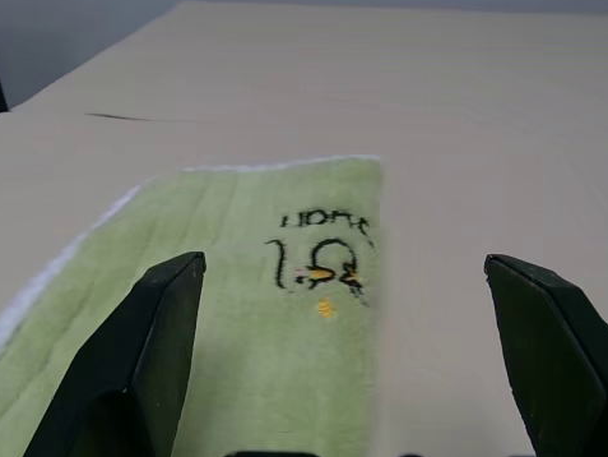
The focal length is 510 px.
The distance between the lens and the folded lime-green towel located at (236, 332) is 172 mm.
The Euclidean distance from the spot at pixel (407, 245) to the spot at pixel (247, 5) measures 783 mm.
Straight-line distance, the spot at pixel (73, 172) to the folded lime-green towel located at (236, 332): 227 mm.
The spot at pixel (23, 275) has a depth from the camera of 245 mm.
